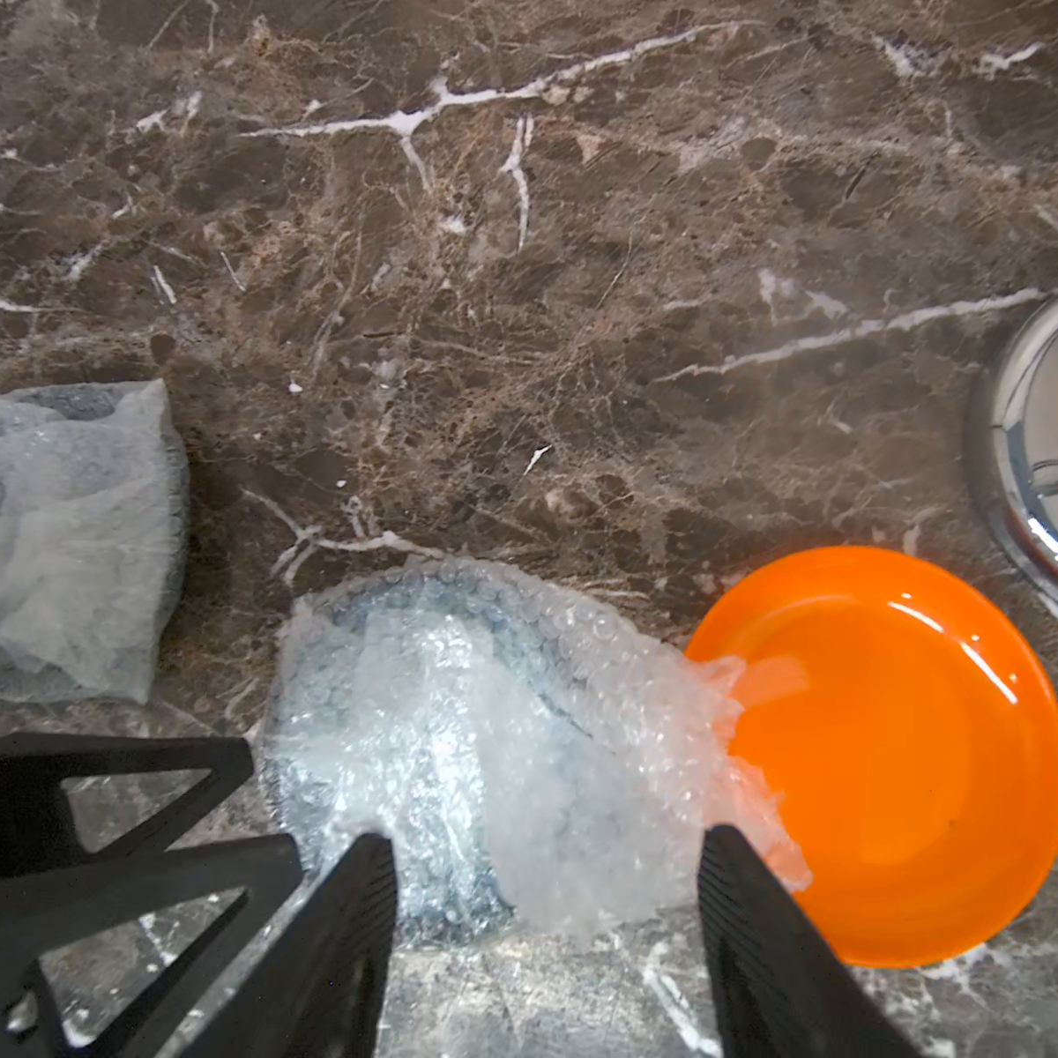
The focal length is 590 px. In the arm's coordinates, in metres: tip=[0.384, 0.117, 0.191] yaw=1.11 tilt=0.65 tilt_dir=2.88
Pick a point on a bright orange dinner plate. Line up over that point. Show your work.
Bright orange dinner plate: pixel (912, 760)
Going straight down, the gripper lands at: (605, 717)
Error right in the image ≈ 0.129 m
Error up in the image ≈ -0.013 m
Image right, in the arm's axes = (cos(yaw), sin(yaw)) = (cos(1.11), sin(1.11)) = (0.445, 0.896)
Image up, in the arm's axes = (-sin(yaw), cos(yaw)) = (-0.896, 0.445)
Move = error right * image right + error up * image up = 0.129 * (0.445, 0.896) + (-0.013) * (-0.896, 0.445) = (0.069, 0.110) m
Goal = tip + move = (0.384, 0.117) + (0.069, 0.110) = (0.453, 0.227) m
Distance to move = sqrt(0.069^2 + 0.110^2) = 0.130 m
Lined up to begin with (within 0.02 m)? 0.130 >= 0.02, so no
